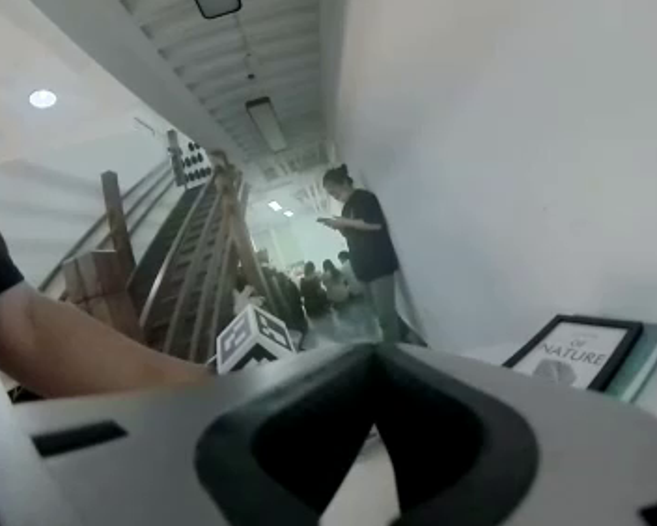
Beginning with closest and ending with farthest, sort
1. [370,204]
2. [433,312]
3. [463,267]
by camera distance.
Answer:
[463,267] → [433,312] → [370,204]

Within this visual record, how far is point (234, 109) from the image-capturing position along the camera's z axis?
8.443 ft

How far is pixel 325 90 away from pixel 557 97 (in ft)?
8.314

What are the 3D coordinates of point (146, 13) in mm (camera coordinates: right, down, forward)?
(-1141, -1354, 1119)

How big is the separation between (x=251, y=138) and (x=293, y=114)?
2.289 feet

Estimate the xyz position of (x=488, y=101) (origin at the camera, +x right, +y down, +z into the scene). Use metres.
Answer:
(0.341, -0.339, 0.475)

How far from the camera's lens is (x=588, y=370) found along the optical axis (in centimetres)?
26.4

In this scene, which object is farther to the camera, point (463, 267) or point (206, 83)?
point (206, 83)

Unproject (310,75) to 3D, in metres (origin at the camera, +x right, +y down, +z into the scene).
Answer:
(-0.223, -1.792, 2.344)

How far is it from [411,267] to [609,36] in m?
1.628

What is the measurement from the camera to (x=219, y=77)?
1.986 m

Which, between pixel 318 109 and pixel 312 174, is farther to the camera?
pixel 312 174

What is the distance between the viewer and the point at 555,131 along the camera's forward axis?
0.344 meters

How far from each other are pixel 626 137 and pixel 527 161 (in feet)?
0.736

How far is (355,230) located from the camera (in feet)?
6.692

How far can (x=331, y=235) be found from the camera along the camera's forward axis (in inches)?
195.67

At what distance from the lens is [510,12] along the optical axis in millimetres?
294

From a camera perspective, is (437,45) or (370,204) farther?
(370,204)

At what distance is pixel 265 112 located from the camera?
88.49 inches

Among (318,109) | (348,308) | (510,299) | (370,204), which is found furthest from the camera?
(348,308)

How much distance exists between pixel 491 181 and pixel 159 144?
18.123ft

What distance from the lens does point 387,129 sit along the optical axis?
1184 mm

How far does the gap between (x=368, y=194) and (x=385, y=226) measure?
0.862 ft
